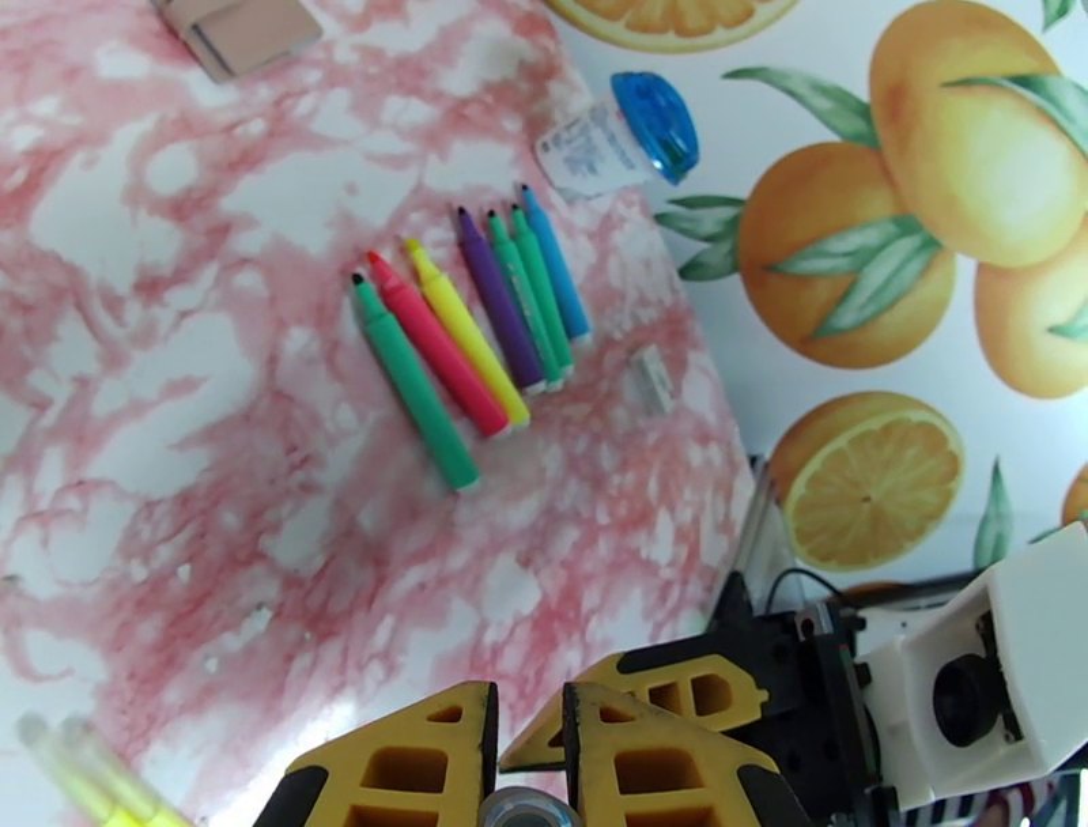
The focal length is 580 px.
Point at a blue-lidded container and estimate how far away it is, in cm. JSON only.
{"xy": [633, 139], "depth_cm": 37.1}
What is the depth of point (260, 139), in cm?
23.5
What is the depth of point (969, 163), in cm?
41.6
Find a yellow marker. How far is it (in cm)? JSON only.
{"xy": [439, 291], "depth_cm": 30.0}
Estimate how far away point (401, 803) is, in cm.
5.5
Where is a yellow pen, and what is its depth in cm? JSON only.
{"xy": [129, 793], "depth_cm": 12.5}
